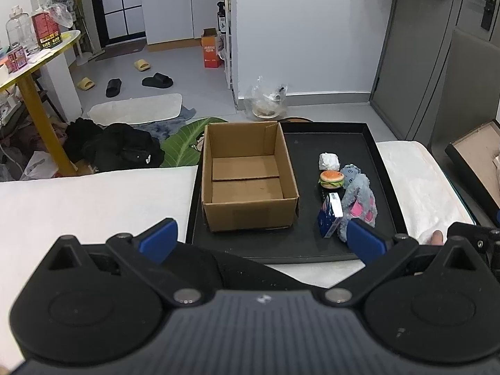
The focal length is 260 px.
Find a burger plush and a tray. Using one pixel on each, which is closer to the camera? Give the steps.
Burger plush: at (331, 180), depth: about 49.9 cm
Tray: at (300, 242), depth: about 44.9 cm
Depths: 44.9 < 49.9
Closer to the camera: tray
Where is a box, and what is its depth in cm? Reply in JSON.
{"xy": [248, 180], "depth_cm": 54.0}
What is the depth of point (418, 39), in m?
1.095
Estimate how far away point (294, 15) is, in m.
1.215
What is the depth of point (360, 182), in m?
0.457
